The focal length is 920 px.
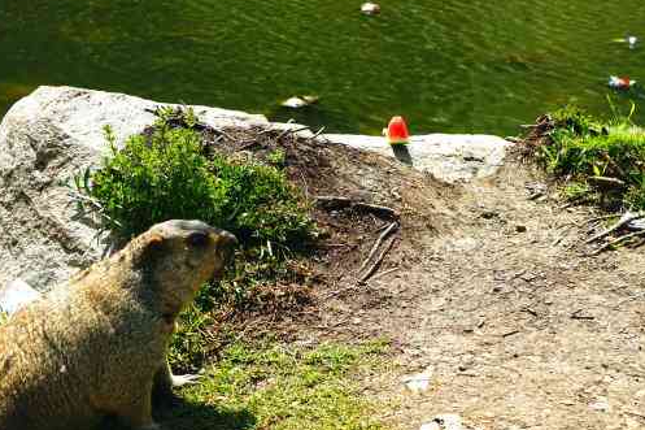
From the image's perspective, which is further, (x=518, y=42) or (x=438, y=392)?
(x=518, y=42)

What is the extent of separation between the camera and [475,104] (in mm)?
13366

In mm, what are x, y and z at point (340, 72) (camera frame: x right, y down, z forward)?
(279, -2207, 14280)

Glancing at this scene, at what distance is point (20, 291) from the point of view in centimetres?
667

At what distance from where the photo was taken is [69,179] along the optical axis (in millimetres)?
6910

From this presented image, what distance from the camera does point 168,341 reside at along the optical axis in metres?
5.13

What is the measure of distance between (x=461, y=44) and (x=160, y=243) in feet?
37.2

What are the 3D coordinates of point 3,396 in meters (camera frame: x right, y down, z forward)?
(-1.73, 0.98, 4.93)

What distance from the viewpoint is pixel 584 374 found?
17.2ft

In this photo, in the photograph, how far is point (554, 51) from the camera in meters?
15.2

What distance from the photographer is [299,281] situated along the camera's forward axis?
21.4 ft

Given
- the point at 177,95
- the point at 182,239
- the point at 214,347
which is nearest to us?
the point at 182,239

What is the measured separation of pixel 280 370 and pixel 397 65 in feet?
31.5

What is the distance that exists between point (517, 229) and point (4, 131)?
4245 mm

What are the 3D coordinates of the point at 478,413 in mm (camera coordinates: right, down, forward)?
(820, 1047, 4897)

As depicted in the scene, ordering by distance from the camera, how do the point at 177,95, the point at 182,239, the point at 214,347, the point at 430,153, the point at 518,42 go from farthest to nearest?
the point at 518,42
the point at 177,95
the point at 430,153
the point at 214,347
the point at 182,239

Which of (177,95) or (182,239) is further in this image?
(177,95)

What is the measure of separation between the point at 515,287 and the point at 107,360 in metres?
2.83

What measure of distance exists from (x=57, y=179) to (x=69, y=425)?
254 cm

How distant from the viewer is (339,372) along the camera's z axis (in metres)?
5.57

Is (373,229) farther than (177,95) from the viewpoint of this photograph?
No

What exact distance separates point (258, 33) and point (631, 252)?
10.00m

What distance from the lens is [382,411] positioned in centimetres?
507
